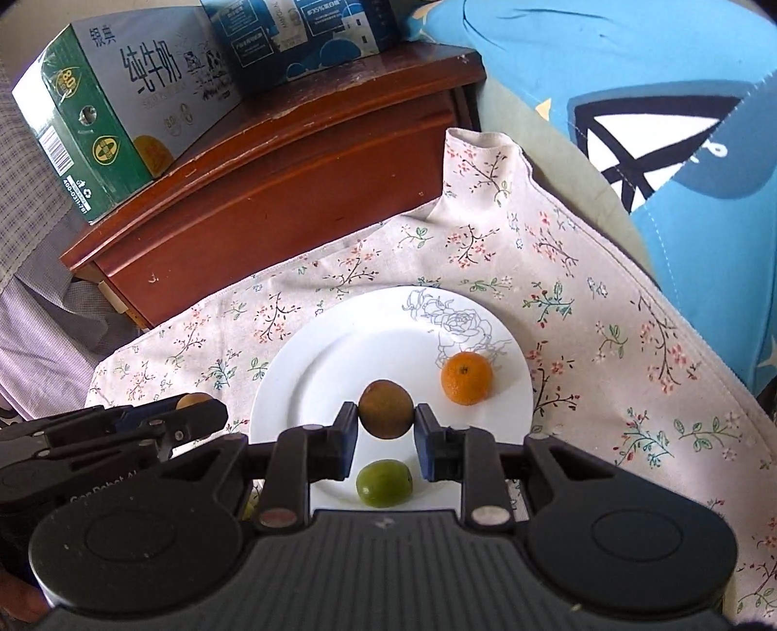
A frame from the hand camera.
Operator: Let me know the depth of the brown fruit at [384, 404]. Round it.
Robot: 14 cm.
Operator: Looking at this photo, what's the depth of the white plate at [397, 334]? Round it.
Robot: 29 cm.
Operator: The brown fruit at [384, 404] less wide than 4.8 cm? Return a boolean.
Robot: True
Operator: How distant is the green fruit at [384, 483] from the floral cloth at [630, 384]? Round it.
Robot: 16 cm.
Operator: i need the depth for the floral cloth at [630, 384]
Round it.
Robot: 18 cm.
